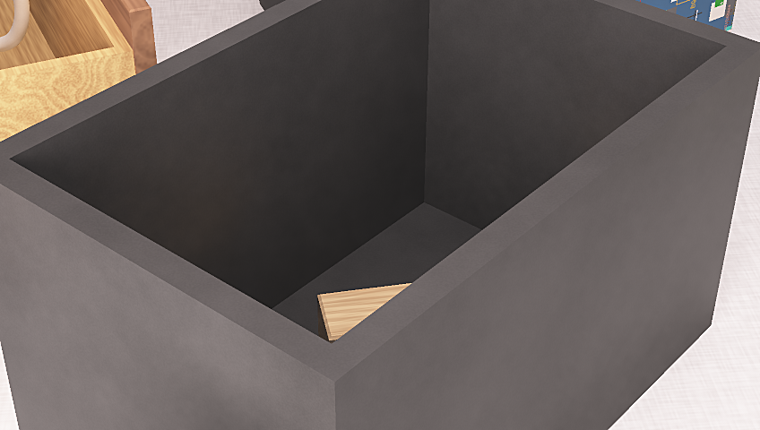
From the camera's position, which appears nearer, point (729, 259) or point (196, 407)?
point (196, 407)

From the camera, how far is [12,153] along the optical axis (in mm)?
535

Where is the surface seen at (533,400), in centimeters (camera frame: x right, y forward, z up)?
(6.5, 56.0, -7.9)

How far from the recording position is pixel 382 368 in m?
0.447

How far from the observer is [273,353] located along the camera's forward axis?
44.2 cm

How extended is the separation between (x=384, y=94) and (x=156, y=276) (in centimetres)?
27.9

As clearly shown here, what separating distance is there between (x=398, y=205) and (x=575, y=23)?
0.170 meters

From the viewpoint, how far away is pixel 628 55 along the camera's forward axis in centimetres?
65.1

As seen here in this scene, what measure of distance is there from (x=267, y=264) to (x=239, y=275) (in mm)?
21

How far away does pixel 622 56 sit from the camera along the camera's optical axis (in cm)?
65.4

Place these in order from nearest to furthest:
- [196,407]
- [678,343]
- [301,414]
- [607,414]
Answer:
1. [301,414]
2. [196,407]
3. [607,414]
4. [678,343]

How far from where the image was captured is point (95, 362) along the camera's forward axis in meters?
0.533

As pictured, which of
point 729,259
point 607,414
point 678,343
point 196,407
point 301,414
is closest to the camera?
point 301,414

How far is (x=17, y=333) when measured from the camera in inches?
22.44

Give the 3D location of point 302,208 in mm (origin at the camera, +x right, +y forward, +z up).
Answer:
(-41, 703, 4)

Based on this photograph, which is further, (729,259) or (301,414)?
(729,259)

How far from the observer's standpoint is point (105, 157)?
574 mm

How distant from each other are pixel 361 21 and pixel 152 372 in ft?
0.819

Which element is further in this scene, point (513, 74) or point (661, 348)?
point (513, 74)

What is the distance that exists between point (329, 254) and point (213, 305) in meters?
0.286

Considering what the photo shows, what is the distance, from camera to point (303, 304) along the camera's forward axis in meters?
0.720

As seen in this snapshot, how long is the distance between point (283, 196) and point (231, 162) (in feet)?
0.169

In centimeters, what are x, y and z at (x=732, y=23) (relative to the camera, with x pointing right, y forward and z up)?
(26.6, 99.7, 14.4)
